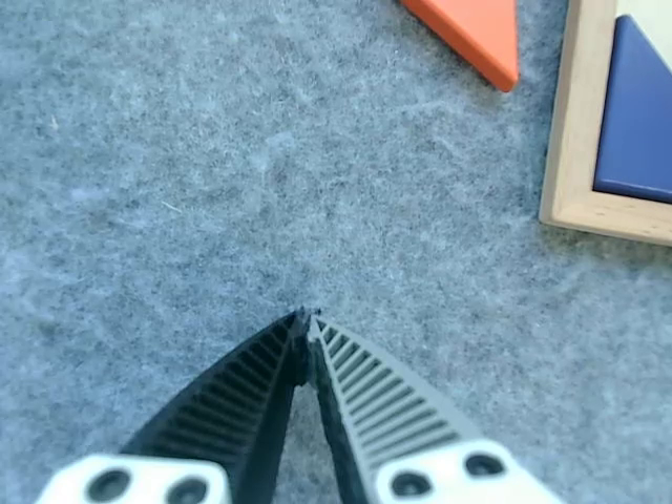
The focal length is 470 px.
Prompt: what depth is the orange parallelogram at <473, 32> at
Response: 12.4 cm.

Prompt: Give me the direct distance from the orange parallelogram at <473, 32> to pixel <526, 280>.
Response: 6.7 cm.

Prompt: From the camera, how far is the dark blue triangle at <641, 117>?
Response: 12.2 cm.

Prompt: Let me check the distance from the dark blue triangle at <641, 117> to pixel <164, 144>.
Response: 12.7 cm.

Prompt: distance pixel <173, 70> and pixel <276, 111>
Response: 3.2 cm.

